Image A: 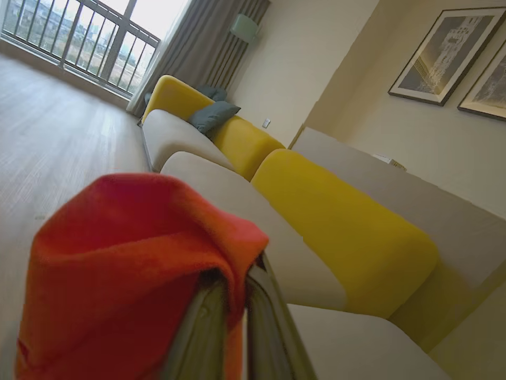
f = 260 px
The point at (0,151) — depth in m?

about 1.14 metres

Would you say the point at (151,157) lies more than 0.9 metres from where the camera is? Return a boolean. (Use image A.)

true

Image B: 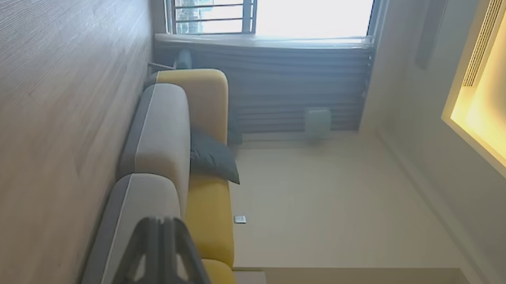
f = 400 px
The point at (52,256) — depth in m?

about 1.15 metres

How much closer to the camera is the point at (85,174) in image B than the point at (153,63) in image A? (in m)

1.63 metres

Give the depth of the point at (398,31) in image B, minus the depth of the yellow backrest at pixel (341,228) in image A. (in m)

2.94 metres

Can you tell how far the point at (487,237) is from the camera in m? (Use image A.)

about 1.00 metres

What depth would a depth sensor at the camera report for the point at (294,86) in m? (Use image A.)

about 2.43 metres

